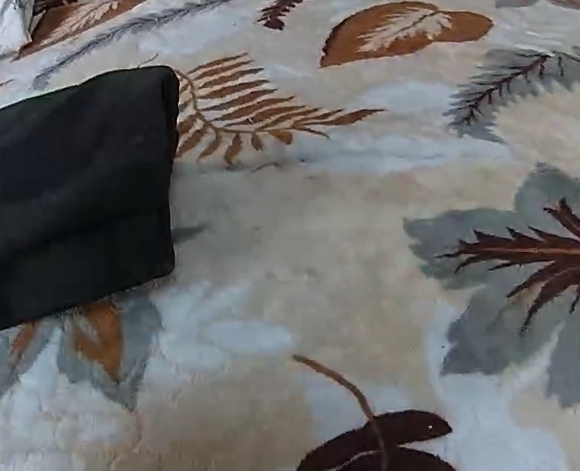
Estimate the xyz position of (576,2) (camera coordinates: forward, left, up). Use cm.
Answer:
(44.7, -29.6, 26.9)

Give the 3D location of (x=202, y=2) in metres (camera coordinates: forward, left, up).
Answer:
(0.532, 0.097, 0.269)

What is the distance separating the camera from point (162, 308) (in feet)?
0.76

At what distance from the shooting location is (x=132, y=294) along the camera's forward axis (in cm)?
24.0

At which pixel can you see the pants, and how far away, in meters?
(40, 208), 0.220 meters

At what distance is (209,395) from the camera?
0.20 meters

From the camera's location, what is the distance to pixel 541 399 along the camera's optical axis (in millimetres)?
171

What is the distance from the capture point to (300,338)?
20.8 cm

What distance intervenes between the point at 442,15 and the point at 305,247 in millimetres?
305

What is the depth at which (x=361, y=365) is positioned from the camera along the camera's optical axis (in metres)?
0.20

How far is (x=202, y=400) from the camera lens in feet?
0.64

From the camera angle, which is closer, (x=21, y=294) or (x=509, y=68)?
(x=21, y=294)

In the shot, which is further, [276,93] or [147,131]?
[276,93]

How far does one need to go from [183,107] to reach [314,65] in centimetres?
10.2

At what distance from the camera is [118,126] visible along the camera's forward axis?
227mm

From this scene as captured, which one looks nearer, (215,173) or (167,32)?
(215,173)

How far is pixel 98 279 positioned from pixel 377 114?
198 mm

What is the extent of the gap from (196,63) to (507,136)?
25.1cm
